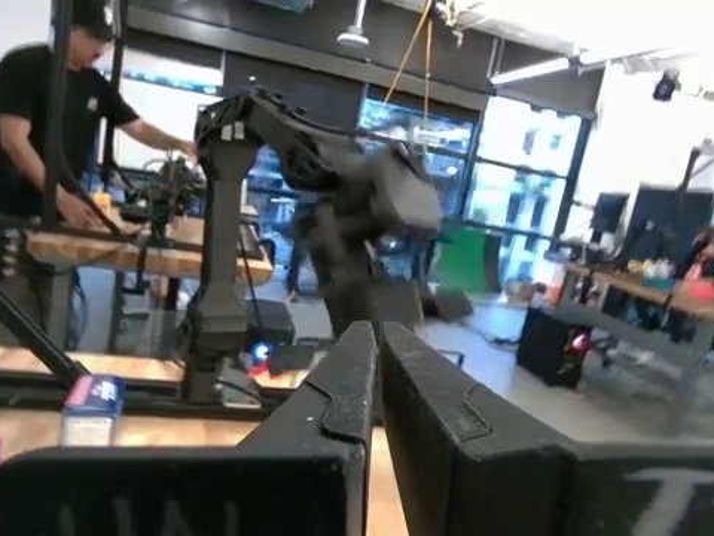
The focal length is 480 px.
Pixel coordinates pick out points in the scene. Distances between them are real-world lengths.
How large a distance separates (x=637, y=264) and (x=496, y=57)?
2.257 meters

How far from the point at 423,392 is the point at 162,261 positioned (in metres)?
1.640

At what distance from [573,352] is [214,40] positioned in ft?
11.727

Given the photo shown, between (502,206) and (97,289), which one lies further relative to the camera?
(502,206)

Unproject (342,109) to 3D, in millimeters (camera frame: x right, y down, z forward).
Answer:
(-124, -1366, 4167)

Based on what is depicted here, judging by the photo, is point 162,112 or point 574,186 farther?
point 574,186

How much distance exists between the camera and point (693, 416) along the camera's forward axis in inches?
116.71

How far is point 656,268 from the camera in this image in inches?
130.26

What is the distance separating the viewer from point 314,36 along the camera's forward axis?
13.167 ft

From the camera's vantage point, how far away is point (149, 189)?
5.710 ft

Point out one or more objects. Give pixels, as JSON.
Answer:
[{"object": "person", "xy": [27, 101]}]

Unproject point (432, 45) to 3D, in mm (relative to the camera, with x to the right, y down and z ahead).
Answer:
(665, -1977, 4306)

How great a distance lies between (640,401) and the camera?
134.62 inches

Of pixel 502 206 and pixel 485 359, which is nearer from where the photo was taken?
pixel 485 359

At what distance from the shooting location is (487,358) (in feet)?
12.441

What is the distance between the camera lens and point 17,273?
5.403ft

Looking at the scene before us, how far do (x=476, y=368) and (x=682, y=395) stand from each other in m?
1.231

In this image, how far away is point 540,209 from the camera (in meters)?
4.803
